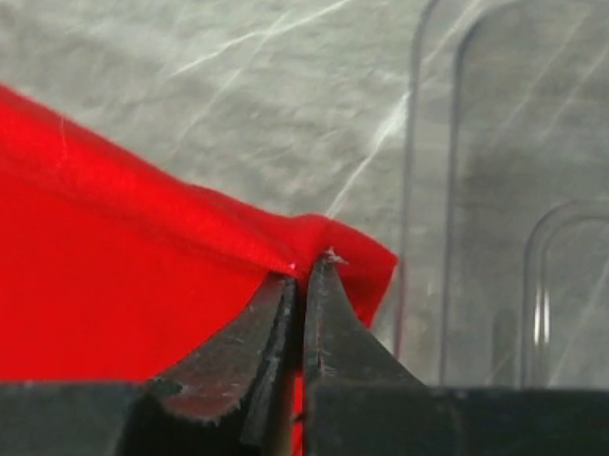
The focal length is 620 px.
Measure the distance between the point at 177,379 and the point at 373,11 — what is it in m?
0.247

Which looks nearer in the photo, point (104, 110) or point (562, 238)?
point (562, 238)

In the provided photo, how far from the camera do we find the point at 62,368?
242 millimetres

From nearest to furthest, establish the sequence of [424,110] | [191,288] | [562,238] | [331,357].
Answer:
[331,357] < [424,110] < [191,288] < [562,238]

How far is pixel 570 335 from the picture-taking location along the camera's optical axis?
25.4 cm

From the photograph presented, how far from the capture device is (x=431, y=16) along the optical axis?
0.193 m

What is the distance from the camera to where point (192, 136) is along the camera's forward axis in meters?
0.284

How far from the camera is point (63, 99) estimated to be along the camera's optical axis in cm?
29.3

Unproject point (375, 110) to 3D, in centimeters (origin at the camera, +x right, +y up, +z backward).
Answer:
(3.2, 5.4, -28.0)

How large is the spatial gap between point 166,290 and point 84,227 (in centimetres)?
3.9

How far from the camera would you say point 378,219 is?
0.270 metres

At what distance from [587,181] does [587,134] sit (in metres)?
0.022

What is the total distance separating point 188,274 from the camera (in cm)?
24.0

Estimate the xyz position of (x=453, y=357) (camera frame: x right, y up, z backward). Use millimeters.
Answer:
(62, -53, -256)

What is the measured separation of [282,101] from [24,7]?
0.459 ft

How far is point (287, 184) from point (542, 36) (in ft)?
0.450

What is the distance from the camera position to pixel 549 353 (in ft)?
0.831

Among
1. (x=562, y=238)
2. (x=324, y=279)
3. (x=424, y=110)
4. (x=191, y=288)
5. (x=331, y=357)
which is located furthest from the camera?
(x=562, y=238)

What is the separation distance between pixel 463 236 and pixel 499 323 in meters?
0.039

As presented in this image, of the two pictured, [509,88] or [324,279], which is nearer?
[324,279]

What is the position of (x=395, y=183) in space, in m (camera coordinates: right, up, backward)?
(0.040, 0.020, -0.273)

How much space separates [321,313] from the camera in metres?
0.108
